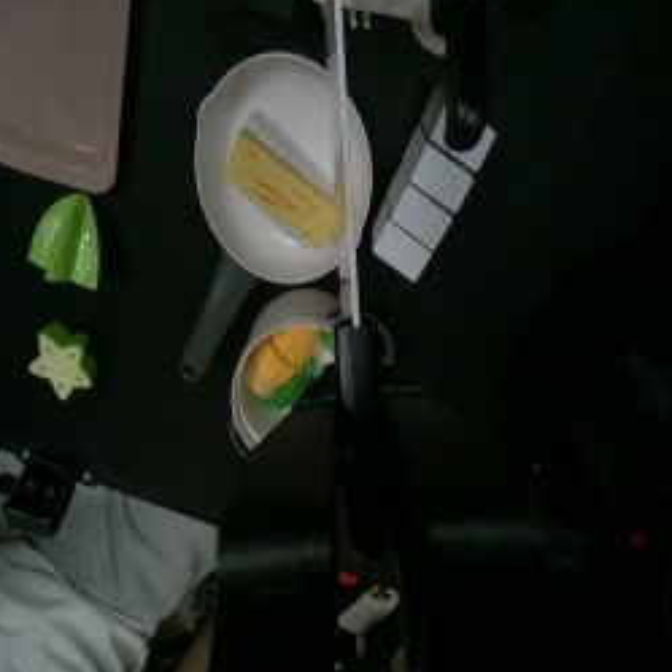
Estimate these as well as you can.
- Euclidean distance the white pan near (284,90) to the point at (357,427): 220mm
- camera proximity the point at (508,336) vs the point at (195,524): The point at (508,336)
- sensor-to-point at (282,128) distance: 284mm
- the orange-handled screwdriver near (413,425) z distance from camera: Not visible
